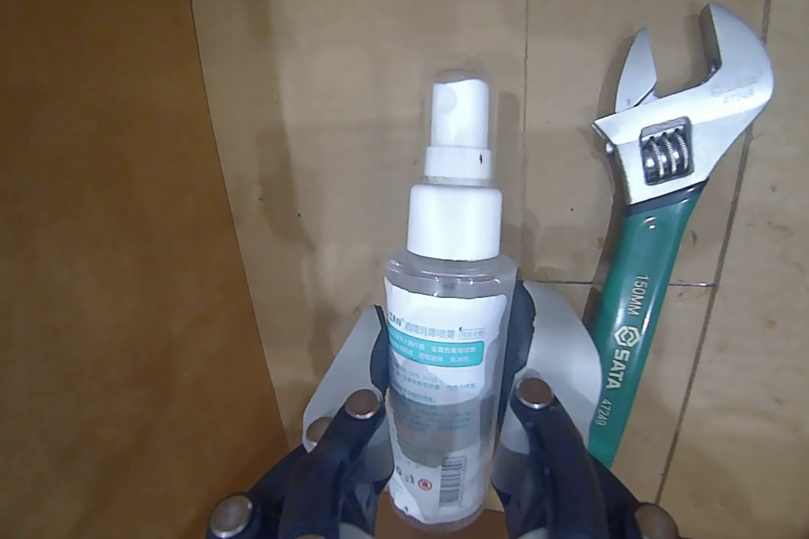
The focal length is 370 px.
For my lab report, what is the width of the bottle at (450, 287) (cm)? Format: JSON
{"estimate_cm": 3.5}
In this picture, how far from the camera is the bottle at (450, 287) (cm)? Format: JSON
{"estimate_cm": 9.6}
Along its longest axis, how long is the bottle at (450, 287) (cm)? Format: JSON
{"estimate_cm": 13.8}
